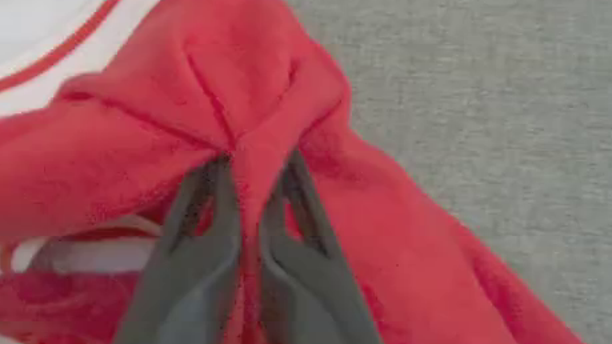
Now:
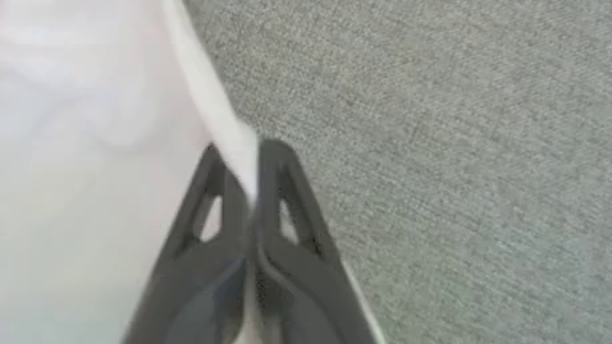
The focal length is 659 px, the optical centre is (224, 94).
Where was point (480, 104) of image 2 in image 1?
out of view
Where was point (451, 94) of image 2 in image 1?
out of view
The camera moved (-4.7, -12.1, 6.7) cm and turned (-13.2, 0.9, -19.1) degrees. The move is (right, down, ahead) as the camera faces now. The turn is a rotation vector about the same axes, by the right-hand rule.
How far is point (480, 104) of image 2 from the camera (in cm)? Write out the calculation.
Match in image 1: out of view, so can't triangulate
Depth ≈ 14.6 cm
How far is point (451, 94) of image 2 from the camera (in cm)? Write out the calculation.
Match in image 1: out of view, so can't triangulate
Depth ≈ 14.7 cm
